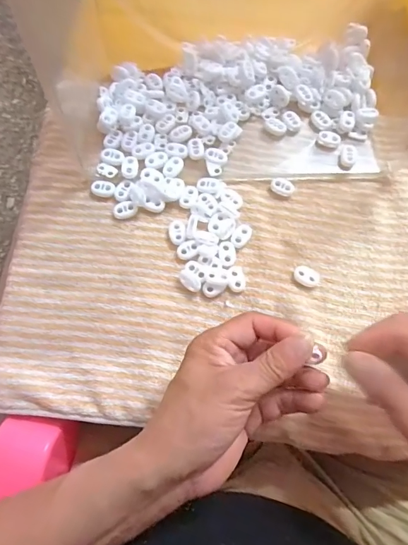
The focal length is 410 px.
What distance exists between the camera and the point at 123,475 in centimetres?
24.9

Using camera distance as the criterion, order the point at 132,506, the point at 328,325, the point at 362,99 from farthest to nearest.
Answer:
the point at 362,99 > the point at 328,325 > the point at 132,506

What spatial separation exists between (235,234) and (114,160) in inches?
5.26

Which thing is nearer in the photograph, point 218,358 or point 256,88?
point 218,358

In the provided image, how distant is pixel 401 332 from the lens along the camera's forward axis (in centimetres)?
24.3

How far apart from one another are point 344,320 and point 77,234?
252 millimetres

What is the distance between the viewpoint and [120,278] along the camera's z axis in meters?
0.362

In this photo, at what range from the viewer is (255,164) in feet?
1.279

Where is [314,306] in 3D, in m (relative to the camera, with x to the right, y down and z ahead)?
(0.096, 0.030, 0.352)

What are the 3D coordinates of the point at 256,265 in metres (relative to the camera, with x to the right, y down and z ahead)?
(0.047, -0.006, 0.362)

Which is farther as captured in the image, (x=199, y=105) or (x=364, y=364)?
(x=199, y=105)

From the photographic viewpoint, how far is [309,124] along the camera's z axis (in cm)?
39.8

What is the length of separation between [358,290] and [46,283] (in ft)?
0.905

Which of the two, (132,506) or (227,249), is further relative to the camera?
(227,249)

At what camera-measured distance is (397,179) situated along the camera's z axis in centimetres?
38.5

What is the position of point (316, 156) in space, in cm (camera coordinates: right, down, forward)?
(10.9, -11.2, 39.2)

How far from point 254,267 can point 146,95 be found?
7.98 inches

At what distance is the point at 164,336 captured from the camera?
0.346 meters

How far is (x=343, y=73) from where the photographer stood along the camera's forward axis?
0.393 meters

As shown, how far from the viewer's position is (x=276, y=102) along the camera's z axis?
0.409 metres

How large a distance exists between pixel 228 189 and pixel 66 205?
0.154 meters

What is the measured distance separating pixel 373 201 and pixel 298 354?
7.76 inches

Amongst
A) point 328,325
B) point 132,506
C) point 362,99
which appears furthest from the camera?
point 362,99
